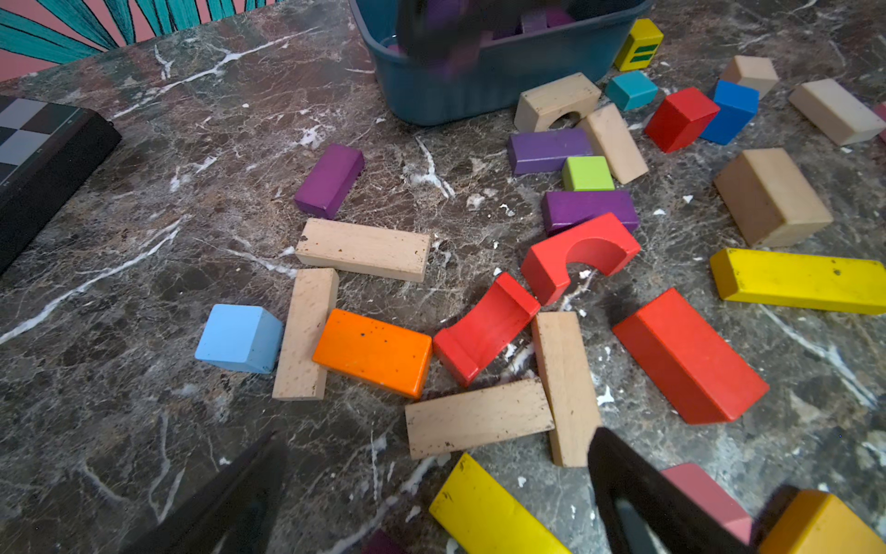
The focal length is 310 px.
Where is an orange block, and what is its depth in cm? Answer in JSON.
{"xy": [367, 349], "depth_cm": 16.5}
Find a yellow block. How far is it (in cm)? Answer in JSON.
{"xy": [755, 275], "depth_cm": 19.2}
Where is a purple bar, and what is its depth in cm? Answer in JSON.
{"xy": [321, 193], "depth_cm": 23.3}
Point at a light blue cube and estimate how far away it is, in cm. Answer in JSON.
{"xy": [241, 339], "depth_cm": 16.8}
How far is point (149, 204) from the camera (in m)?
0.251
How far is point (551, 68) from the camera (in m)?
0.260
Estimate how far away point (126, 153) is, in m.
0.278
